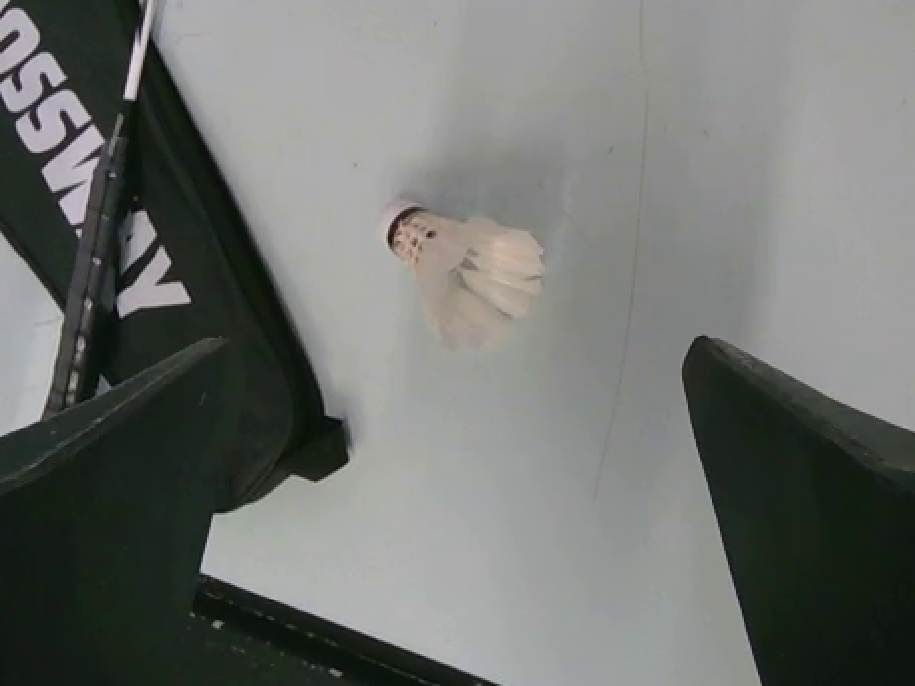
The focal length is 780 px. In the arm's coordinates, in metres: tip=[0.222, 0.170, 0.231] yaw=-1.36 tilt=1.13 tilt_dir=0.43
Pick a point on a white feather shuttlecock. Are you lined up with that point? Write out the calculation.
White feather shuttlecock: pixel (478, 269)
Where the gripper would land if it went straight down: (675, 393)
Offset right in the picture ≈ -0.089 m
Offset up in the picture ≈ 0.062 m
Picture right, in the arm's axes = (cos(yaw), sin(yaw)) = (cos(-1.36), sin(-1.36)) = (0.209, -0.978)
Picture up, in the arm's axes = (-sin(yaw), cos(yaw)) = (0.978, 0.209)
Move = offset right × picture right + offset up × picture up = -0.089 × (0.209, -0.978) + 0.062 × (0.978, 0.209) = (0.042, 0.100) m
Target = tip + move = (0.222, 0.170) + (0.042, 0.100) = (0.264, 0.270) m
Distance to move = √(0.042² + 0.100²) = 0.108 m
Lined up (within 0.02 m)? 0.108 ≥ 0.02, so no
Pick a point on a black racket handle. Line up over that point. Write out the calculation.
Black racket handle: pixel (74, 378)
Where the gripper would land if it went straight down: (675, 393)
Offset right in the picture ≈ -0.331 m
Offset up in the picture ≈ 0.015 m
Picture right, in the arm's axes = (cos(yaw), sin(yaw)) = (cos(-1.36), sin(-1.36)) = (0.209, -0.978)
Picture up, in the arm's axes = (-sin(yaw), cos(yaw)) = (0.978, 0.209)
Move = offset right × picture right + offset up × picture up = -0.331 × (0.209, -0.978) + 0.015 × (0.978, 0.209) = (-0.055, 0.327) m
Target = tip + move = (0.222, 0.170) + (-0.055, 0.327) = (0.167, 0.497) m
Distance to move = √((-0.055)² + 0.327²) = 0.332 m
Lined up to begin with (within 0.02 m)? 0.332 ≥ 0.02, so no
